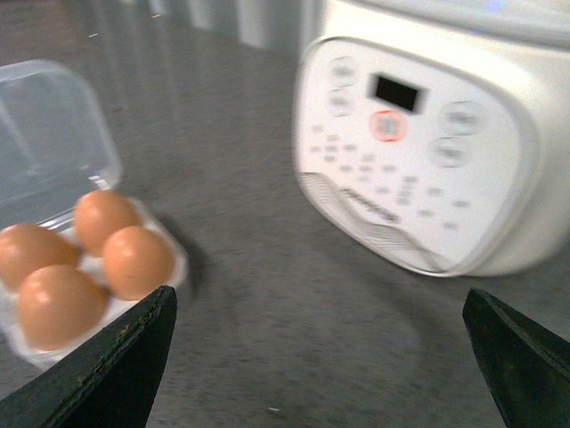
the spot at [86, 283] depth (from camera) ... 199 millimetres
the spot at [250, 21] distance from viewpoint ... 623 millimetres
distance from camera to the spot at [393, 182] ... 211 millimetres
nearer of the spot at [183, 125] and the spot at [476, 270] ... the spot at [476, 270]
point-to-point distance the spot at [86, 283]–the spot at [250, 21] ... 575 millimetres
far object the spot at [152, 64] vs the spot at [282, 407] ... the spot at [152, 64]
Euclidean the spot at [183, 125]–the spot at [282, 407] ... 341 millimetres
